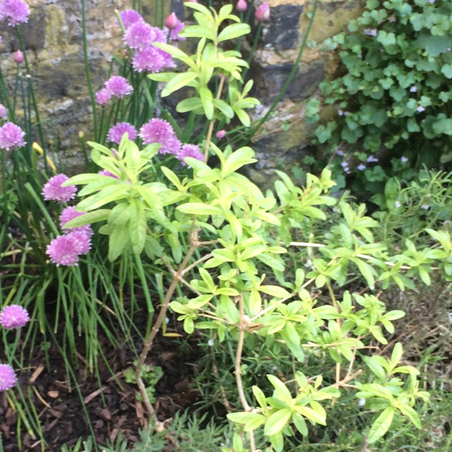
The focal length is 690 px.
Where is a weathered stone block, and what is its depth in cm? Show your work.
Position in the image: (279, 77)
Endpoints: (255, 82), (324, 77)
Apparent size = √((324 - 255)² + (82 - 77)²) = 69 px
Actual size ≈ 10.8 cm
Distance from the camera = focal length × actual size / apparent size = 690 × 10.8 / 69 = 108.0 cm
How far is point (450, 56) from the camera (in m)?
1.011
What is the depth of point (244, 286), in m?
0.653
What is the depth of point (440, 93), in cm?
103.0
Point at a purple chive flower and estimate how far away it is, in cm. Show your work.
Position in the image: (68, 248)
Endpoints: (50, 256), (89, 239)
Apparent size = √((89 - 50)² + (256 - 239)²) = 43 px
Actual size ≈ 4.5 cm
Distance from the camera = focal length × actual size / apparent size = 690 × 4.5 / 43 = 72.2 cm
